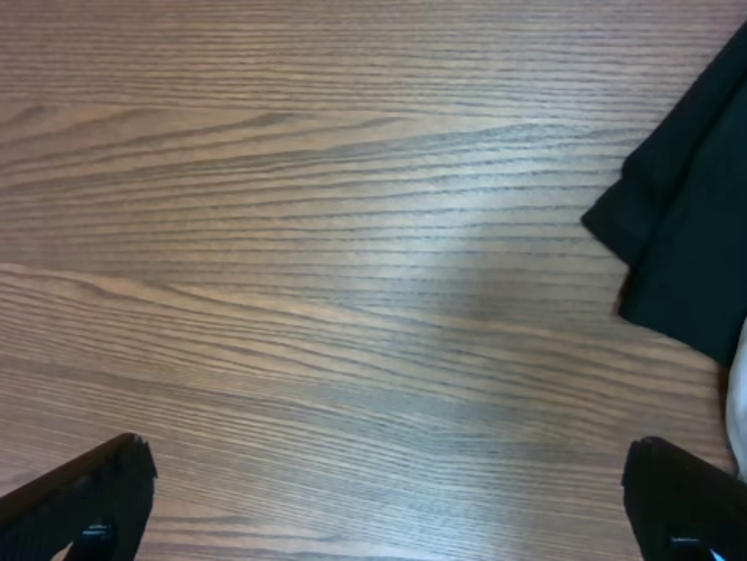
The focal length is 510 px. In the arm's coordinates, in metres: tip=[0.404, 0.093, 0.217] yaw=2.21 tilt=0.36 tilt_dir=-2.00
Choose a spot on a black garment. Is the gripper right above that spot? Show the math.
Black garment: pixel (746, 172)
Spot straight below the gripper: (454, 295)
Gap right in the image ≈ 0.149 m
Gap up in the image ≈ 0.072 m
Image right, in the arm's axes = (cos(yaw), sin(yaw)) = (cos(2.21), sin(2.21)) = (-0.597, 0.803)
Image up, in the arm's axes = (-sin(yaw), cos(yaw)) = (-0.803, -0.597)
Move = gap right · image right + gap up · image up = 0.149 · (-0.597, 0.803) + 0.072 · (-0.803, -0.597) = (-0.147, 0.077) m
New position = tip + move = (0.404, 0.093) + (-0.147, 0.077) = (0.257, 0.170) m
Length of the move = √((-0.147)² + 0.077²) = 0.166 m
Lined up (within 0.02 m)? 0.166 ≥ 0.02, so no
